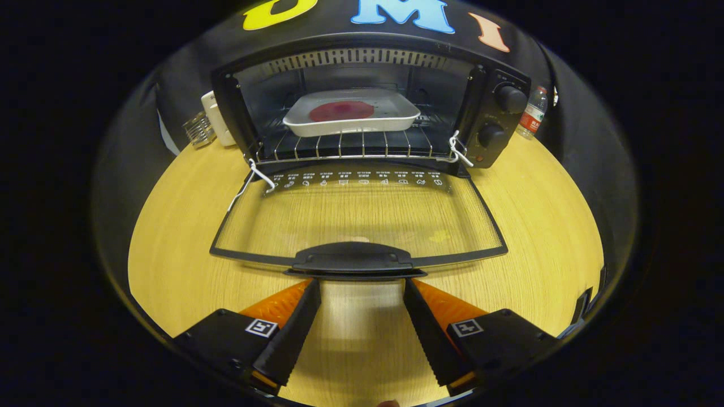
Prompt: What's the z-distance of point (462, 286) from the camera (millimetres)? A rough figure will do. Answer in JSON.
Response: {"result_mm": 146}

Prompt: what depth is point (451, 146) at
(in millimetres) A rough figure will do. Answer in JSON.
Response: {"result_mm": 176}

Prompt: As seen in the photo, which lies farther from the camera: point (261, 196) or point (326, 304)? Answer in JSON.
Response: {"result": "point (261, 196)"}

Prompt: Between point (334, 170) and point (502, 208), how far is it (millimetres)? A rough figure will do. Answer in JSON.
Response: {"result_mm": 225}

